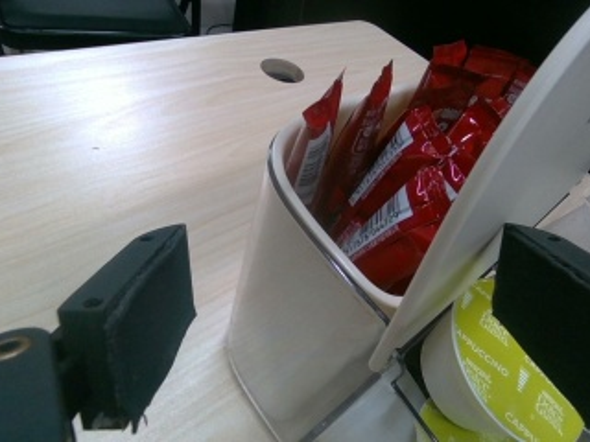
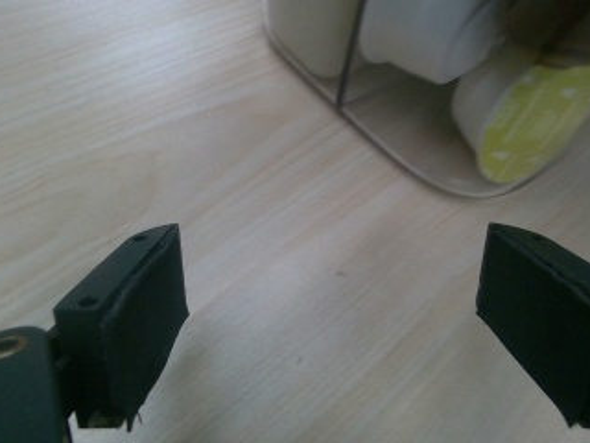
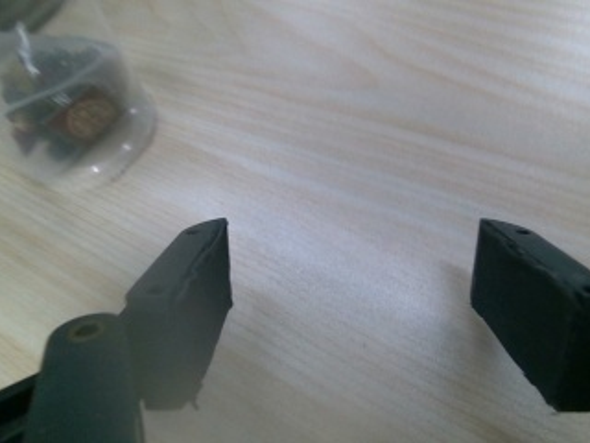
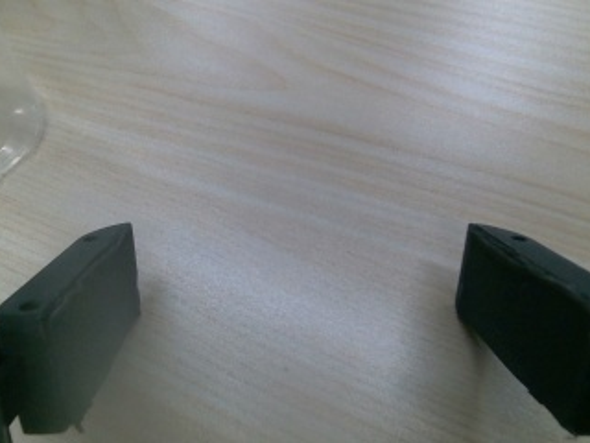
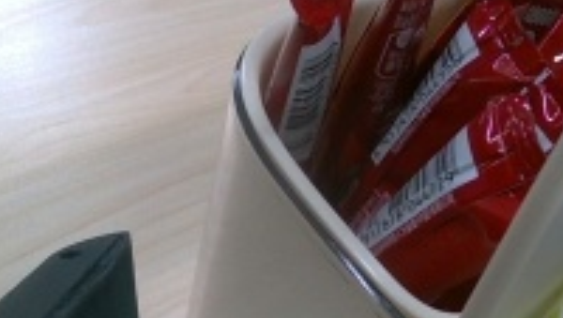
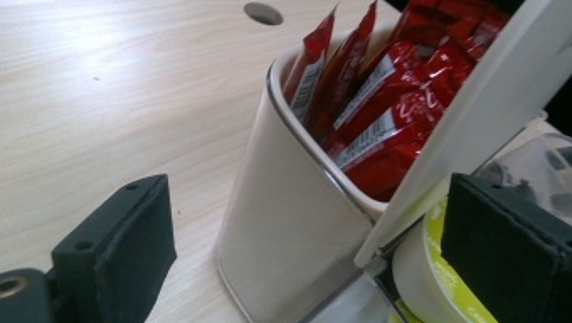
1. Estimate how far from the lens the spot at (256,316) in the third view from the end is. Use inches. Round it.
As far as I can tell, the spot at (256,316) in the third view from the end is 4 inches from the camera.
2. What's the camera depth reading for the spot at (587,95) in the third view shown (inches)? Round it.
Seen from the camera, the spot at (587,95) in the third view shown lies at a depth of 5 inches.
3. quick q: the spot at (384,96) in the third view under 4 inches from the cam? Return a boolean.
false
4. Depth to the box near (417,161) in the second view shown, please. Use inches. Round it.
From where the picture was taken, the box near (417,161) in the second view shown is about 6 inches away.
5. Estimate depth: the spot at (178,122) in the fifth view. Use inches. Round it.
Measured from the camera, the spot at (178,122) in the fifth view is 12 inches away.
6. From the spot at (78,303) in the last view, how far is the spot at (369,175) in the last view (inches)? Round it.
Taking depth into account, the spot at (78,303) in the last view and the spot at (369,175) in the last view are 4 inches apart.
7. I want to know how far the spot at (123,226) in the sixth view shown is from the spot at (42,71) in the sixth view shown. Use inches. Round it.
A straight line from the spot at (123,226) in the sixth view shown to the spot at (42,71) in the sixth view shown would be 11 inches long.
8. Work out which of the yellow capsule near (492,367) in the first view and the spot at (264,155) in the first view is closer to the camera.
Looking at the yellow capsule near (492,367) in the first view and the spot at (264,155) in the first view, the camera sits closer to the yellow capsule near (492,367) in the first view.
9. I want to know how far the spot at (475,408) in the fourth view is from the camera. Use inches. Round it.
The depth of the spot at (475,408) in the fourth view is 4 inches.
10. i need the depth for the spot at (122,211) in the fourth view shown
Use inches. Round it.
The spot at (122,211) in the fourth view shown lies at roughly 5 inches from the camera.
